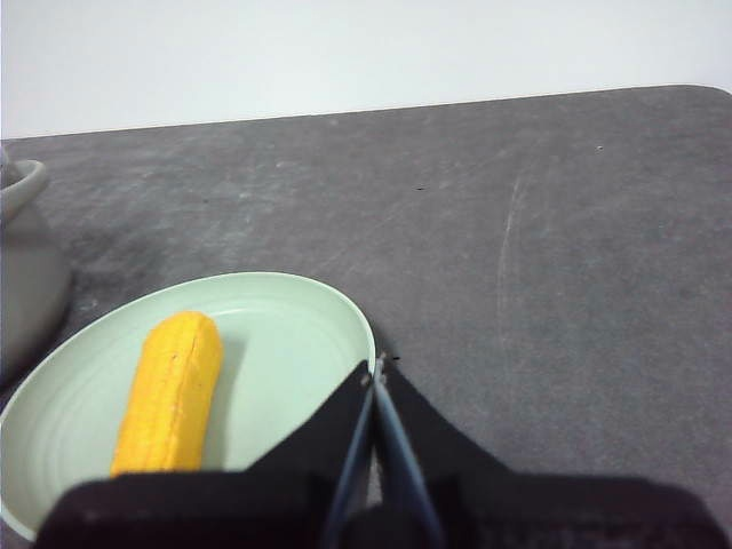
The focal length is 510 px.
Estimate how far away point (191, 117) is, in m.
0.82
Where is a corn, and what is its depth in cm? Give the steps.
Location: (166, 418)
Opposite edges: (131, 389), (210, 405)
Apparent size = sqrt((210 - 131)^2 + (405 - 389)^2) = 81 px
True size ≈ 4.0 cm
Distance = focal length * true size / apparent size = 510 * 4.0 / 81 = 25.2 cm
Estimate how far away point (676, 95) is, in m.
0.67
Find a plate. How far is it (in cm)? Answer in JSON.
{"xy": [295, 336], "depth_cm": 33.3}
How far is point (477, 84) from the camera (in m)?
0.74
